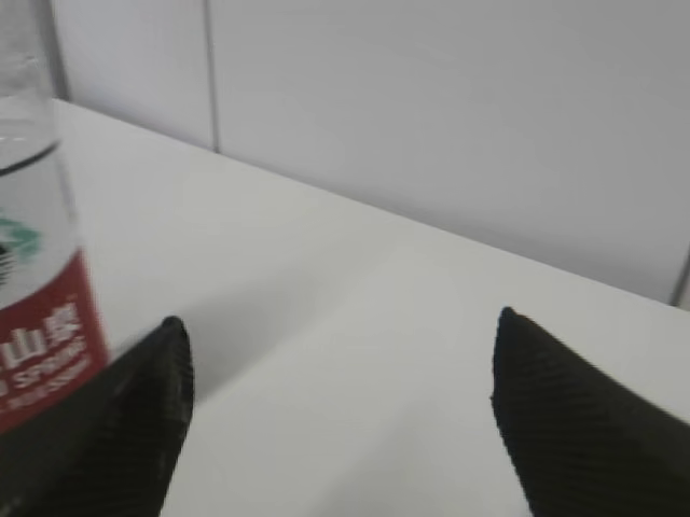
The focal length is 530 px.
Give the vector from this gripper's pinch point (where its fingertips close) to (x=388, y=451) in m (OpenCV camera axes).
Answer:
(0.017, 0.055, 0.080)

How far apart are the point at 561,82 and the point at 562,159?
0.045 m

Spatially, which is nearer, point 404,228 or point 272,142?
point 404,228

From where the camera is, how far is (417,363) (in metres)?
0.243

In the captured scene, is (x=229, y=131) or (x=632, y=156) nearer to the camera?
(x=632, y=156)

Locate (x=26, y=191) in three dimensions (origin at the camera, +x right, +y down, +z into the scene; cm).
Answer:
(-7.8, -1.2, 13.0)

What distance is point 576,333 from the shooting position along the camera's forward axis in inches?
10.22

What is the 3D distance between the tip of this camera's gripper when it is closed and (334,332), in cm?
14.4

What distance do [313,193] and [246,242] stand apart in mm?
88

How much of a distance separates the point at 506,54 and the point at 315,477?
262 millimetres

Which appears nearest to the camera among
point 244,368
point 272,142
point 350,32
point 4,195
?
point 4,195

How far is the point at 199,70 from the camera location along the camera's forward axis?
1.716 feet

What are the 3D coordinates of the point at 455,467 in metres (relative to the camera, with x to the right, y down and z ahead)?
(0.039, 0.084, 0.195)

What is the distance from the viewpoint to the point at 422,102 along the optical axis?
0.373 m

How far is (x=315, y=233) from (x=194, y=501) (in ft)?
0.649

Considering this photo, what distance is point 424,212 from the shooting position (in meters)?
0.401

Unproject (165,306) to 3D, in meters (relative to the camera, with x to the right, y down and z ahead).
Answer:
(-0.099, 0.037, 0.288)

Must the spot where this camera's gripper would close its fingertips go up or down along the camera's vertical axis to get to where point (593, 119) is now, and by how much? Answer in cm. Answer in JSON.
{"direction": "up", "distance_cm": 9.4}

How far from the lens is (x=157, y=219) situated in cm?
38.0

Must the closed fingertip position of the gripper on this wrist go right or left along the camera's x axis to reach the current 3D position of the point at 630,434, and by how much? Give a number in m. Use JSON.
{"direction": "right", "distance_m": 0.040}

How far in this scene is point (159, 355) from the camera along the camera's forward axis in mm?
100

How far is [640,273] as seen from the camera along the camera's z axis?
0.312m

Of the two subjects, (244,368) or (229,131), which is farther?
(229,131)

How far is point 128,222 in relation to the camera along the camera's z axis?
37.6 cm

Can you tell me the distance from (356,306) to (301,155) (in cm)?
22.5

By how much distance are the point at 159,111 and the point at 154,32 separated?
0.089 m

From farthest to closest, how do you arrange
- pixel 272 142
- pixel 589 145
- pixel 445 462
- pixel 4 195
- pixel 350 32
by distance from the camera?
pixel 272 142 > pixel 350 32 > pixel 589 145 > pixel 445 462 > pixel 4 195
